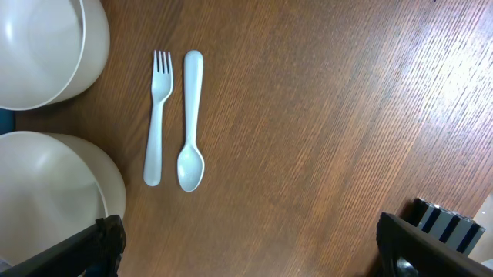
how far till the fingertips are even with the fork located at 162,87
Answer in meters. Leave out the unit.

0.213

How much up or down, in tool terms, separates the jaws' aim from the fork located at 162,87? Answer in meters. Leave out the unit. Use signs: + is down.

-0.004

Is the gripper currently to the right of the white spoon located at 190,160, so that it must move left?

Yes

What's the along-axis gap between the gripper tips and the white spoon located at 190,160? Answer in meters. Leave out the unit.

0.185

The fork located at 162,87: left or right of the hand?

left

